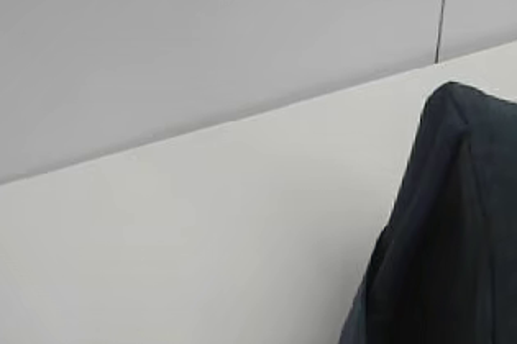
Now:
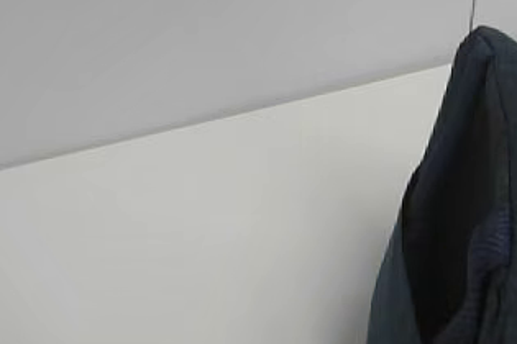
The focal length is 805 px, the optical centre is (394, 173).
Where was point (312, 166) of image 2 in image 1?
[275, 189]
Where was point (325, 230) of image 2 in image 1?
[289, 262]
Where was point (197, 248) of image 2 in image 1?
[152, 287]
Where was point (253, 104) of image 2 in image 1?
[214, 115]
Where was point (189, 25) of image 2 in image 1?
[140, 39]
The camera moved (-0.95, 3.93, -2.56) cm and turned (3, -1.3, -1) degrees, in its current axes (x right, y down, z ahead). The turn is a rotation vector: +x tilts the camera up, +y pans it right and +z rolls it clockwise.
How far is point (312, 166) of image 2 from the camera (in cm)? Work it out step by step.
Match in image 1: (275, 189)
Lens distortion: small
Without the rotation = (275, 189) rotated by (-3, 1.3, 1) degrees = (293, 229)
Parallax in y = 229 − 166 = 63 px
Pixels from centre = 229 − 173 = 56 px
Depth = (focal length × move down − pixels from centre × move ahead) / parallax = (805 × 3.93 − 56 × (-2.56)) / 63 = (3163.65 − (-143.36)) / 63 = 3307.01 / 63 = 52.5 cm
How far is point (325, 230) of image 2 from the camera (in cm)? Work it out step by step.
Match in image 1: (289, 262)
Lens distortion: small
Without the rotation = (289, 262) rotated by (-3, 1.3, 1) degrees = (305, 303)
Parallax in y = 303 − 230 = 73 px
Pixels from centre = 303 − 173 = 130 px
Depth = (focal length × move down − pixels from centre × move ahead) / parallax = (805 × 3.93 − 130 × (-2.56)) / 73 = (3163.65 − (-332.8)) / 73 = 3496.45 / 73 = 47.9 cm
